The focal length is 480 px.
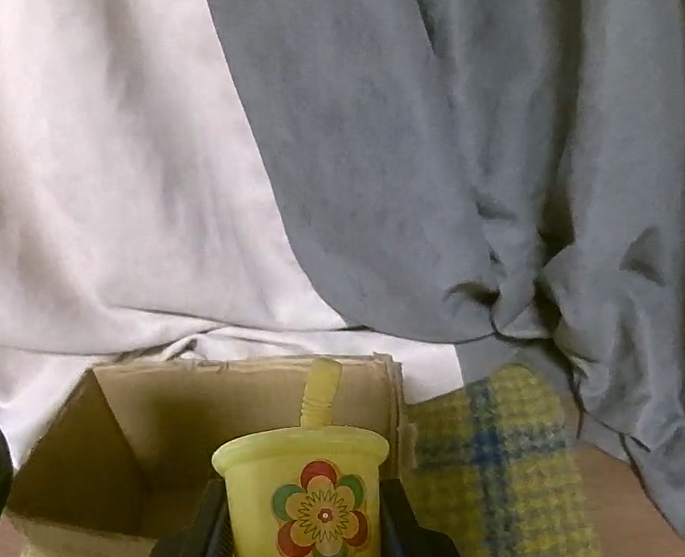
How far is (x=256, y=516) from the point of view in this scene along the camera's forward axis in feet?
0.294

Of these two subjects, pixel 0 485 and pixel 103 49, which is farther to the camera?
pixel 103 49

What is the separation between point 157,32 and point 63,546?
1.319ft

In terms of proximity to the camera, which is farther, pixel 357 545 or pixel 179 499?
pixel 179 499

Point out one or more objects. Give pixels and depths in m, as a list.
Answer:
- plaid mat (489, 459): 0.403 m
- yellow straw cup (307, 551): 0.085 m

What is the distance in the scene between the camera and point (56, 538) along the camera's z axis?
7.71 inches

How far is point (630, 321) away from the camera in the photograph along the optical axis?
38.6cm

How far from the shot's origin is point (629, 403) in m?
0.376

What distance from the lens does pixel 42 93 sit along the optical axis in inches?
12.69

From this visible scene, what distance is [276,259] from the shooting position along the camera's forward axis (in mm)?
482

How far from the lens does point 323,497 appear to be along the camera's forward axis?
9.0 centimetres

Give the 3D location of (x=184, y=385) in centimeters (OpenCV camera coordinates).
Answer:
(-11.4, 7.6, 32.6)

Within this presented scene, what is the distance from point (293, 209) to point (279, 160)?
52mm

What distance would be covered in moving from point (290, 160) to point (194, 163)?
0.286 ft

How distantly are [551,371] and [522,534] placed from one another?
0.221 meters

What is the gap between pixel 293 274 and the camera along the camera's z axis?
1.613ft

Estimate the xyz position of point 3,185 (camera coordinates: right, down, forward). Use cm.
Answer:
(-30.1, -10.1, 35.1)

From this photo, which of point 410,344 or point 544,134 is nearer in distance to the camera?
point 544,134
